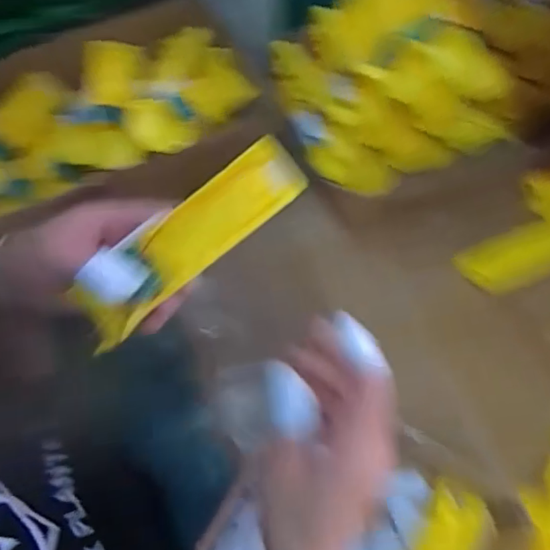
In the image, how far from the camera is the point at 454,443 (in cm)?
48.4

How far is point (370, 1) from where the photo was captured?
0.539m

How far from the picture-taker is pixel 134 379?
0.487m

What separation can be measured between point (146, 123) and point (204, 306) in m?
0.185

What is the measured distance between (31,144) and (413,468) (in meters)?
0.501

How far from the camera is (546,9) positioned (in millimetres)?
488

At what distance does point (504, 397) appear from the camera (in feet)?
1.589

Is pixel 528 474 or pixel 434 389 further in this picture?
pixel 434 389

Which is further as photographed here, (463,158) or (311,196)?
(463,158)

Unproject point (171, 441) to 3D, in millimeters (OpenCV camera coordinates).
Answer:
(-101, 162, 482)

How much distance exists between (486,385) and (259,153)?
1.131ft

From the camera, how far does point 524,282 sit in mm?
499

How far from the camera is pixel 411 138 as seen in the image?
0.510 metres

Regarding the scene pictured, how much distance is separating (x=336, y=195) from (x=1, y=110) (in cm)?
37.3

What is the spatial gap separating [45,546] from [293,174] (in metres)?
0.244

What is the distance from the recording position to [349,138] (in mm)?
489

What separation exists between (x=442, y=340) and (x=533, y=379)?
0.297 feet

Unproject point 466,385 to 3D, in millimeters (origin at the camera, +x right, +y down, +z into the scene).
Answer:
(194, 112, 502)

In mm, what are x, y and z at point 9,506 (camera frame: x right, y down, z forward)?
(-136, 119, 253)

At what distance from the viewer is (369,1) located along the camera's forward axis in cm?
53.9

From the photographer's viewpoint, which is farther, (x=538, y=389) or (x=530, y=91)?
(x=530, y=91)
